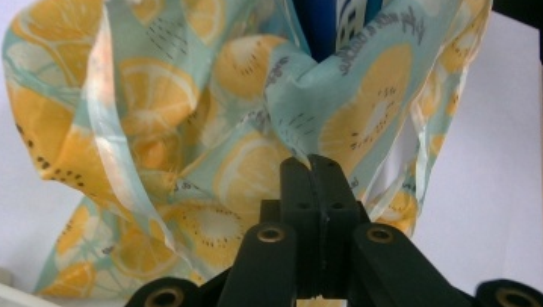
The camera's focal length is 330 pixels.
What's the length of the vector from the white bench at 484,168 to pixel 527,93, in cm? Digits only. 12.3
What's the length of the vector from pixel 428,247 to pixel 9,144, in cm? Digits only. 30.3
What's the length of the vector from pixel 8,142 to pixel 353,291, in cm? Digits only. 24.9
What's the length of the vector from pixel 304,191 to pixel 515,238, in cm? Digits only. 25.4
